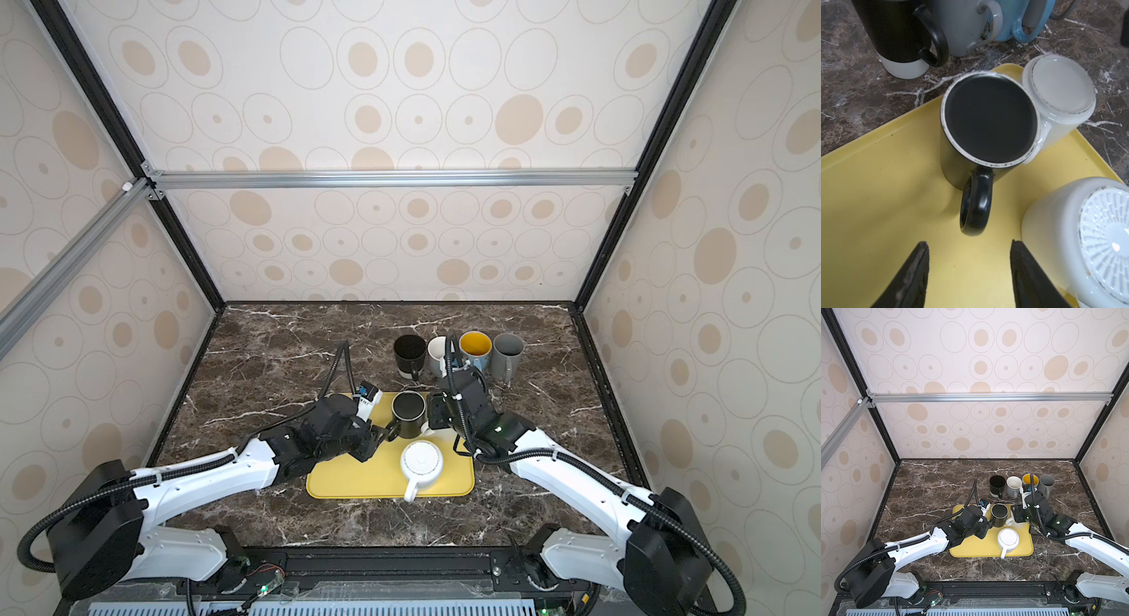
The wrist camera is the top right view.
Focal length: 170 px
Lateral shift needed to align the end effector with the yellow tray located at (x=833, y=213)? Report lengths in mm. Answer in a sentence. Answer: Taken left-right from the claw, the yellow tray located at (x=833, y=213) is located 140 millimeters left.
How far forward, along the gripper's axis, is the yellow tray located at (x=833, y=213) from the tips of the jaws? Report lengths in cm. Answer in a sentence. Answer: The axial distance from the jaws to the yellow tray located at (x=833, y=213) is 7.4 centimeters.
